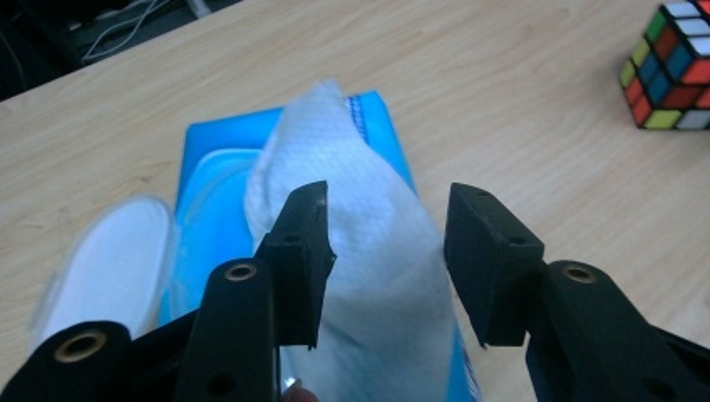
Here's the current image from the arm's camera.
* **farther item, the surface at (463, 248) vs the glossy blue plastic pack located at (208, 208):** glossy blue plastic pack located at (208, 208)
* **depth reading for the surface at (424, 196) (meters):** 0.234
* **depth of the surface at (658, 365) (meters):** 0.047
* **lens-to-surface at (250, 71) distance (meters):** 0.336
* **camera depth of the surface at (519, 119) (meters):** 0.260
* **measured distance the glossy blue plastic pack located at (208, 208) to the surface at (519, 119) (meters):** 0.218
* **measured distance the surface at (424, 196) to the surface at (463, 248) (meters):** 0.144
